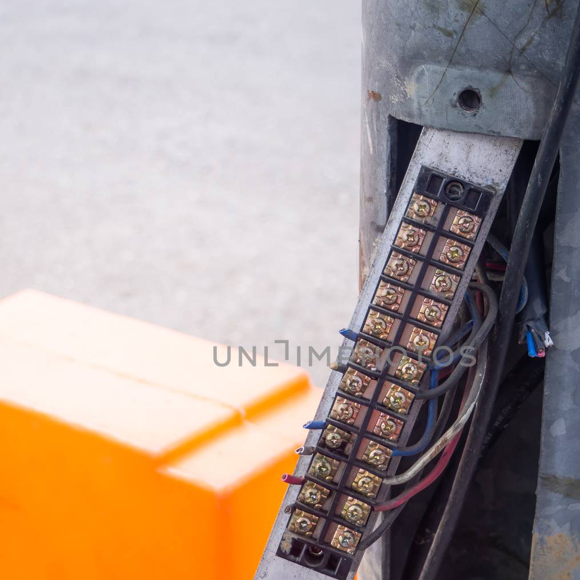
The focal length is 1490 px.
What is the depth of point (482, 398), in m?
0.54
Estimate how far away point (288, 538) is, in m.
0.55
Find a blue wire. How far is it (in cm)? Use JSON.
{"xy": [433, 401], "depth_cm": 55.3}
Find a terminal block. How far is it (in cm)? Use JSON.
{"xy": [375, 389], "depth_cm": 53.5}
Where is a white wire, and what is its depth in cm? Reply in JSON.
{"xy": [456, 424], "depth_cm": 53.4}
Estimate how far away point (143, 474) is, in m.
0.68
